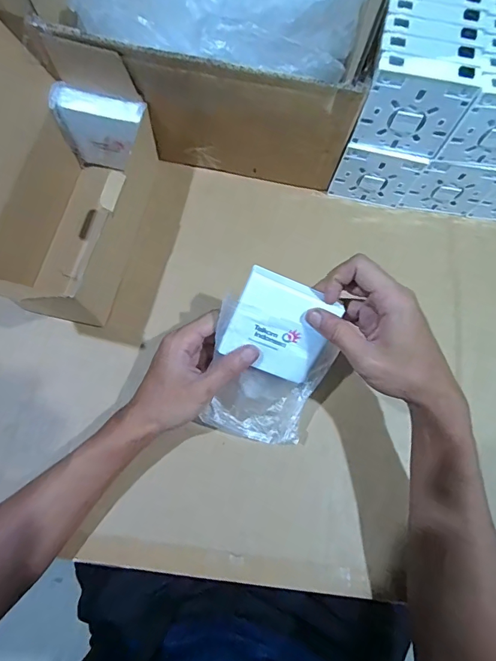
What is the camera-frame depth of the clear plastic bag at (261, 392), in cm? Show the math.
Opposite edges: (328, 342), (281, 443)
Actual size across the line of sight ~ 10.4 cm
Apparent size = sqrt((328 - 281)**2 + (443 - 342)**2) = 111 px
Focal length ~ 400 px
Distance from the camera = focal length * actual size / apparent size = 400 * 10.4 / 111 = 37.5 cm
